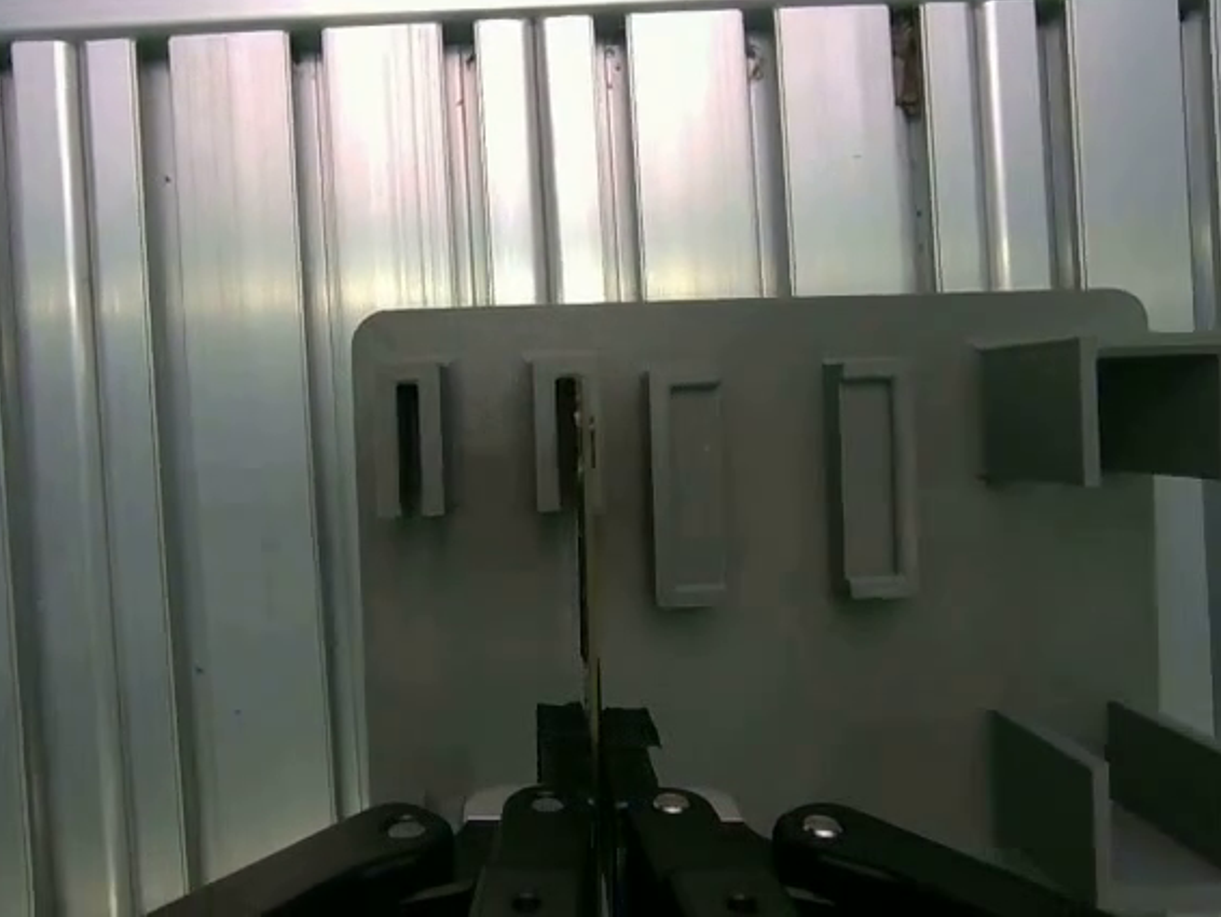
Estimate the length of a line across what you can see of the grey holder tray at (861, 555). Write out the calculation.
Real size: about 20.5 cm
Edges: (364, 591), (1153, 572)
Size in pixels = sqrt((1153 - 364)^2 + (591 - 572)^2) = 789 px
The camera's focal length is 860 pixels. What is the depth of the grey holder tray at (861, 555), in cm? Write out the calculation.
Depth = focal length * real size / size in pixels = 860 * 20.5 / 789 = 22.3 cm
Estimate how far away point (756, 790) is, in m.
0.217
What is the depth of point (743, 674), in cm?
21.7
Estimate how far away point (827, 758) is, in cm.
21.8
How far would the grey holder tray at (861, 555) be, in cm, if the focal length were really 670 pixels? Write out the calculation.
Depth = focal length * real size / size in pixels = 670 * 20.5 / 789 = 17.4 cm
